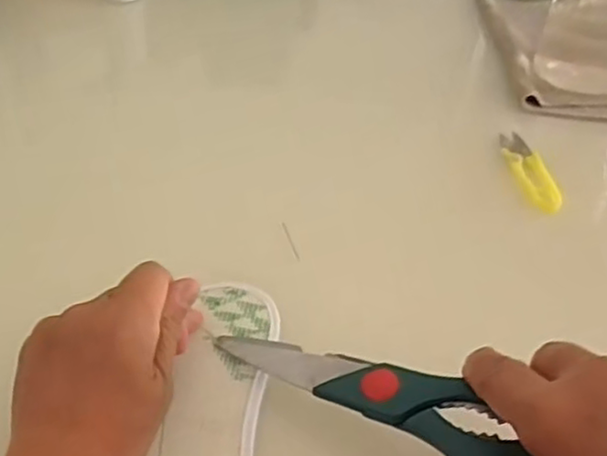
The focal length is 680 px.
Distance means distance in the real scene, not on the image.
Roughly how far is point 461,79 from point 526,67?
24.9 cm

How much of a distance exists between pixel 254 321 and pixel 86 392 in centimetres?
12.2

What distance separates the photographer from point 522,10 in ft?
2.296

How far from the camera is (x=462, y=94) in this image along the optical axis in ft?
2.815

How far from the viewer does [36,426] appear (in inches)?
10.22

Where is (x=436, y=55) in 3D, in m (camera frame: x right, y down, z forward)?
(0.147, -0.195, 0.857)

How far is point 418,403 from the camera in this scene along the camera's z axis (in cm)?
29.6

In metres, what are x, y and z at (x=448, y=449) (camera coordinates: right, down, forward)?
(0.059, 0.093, 0.286)

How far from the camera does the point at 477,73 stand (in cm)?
84.1

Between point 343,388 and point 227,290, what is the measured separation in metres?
0.101

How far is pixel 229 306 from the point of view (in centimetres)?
37.0

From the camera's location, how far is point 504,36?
2.117ft

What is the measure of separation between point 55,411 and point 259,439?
0.323 ft

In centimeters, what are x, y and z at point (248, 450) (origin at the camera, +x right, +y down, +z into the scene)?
(-2.6, 10.2, 30.1)

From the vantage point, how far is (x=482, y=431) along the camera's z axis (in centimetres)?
28.6

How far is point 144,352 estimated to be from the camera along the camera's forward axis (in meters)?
0.274
